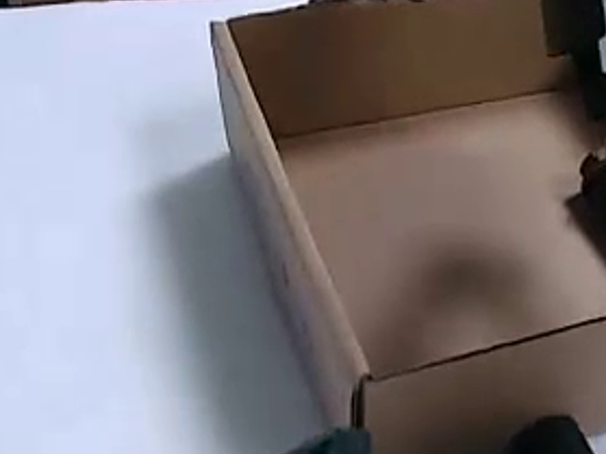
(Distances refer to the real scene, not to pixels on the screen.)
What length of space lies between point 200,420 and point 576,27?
13.7cm

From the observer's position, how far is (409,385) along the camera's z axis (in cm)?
21.3

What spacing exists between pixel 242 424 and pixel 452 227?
9.5 cm

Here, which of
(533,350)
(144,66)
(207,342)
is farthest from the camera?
(144,66)

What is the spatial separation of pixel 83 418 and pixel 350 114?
0.458 feet

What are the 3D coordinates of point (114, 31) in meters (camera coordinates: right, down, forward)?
(-0.069, -0.072, 0.381)

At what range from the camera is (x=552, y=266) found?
0.964 ft

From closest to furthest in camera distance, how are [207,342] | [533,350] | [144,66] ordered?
[533,350], [207,342], [144,66]

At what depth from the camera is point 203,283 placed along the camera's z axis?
0.959 feet

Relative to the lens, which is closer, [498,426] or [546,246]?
[498,426]

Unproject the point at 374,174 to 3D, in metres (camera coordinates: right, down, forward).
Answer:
(0.024, -0.017, 0.324)

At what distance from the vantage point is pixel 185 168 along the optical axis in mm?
328

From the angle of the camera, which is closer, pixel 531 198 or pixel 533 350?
pixel 533 350

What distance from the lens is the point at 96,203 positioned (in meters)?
0.316

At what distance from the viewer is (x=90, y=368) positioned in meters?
0.271

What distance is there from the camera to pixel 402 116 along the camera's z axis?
346mm

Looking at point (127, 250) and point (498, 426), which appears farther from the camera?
point (127, 250)

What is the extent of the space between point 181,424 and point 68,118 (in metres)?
0.132

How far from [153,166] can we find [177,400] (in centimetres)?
9.4

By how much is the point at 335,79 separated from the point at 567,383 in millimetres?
142

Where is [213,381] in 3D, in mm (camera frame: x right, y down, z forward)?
(-24, 42, 267)

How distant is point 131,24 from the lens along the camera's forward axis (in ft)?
1.261

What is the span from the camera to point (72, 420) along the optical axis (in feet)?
0.850
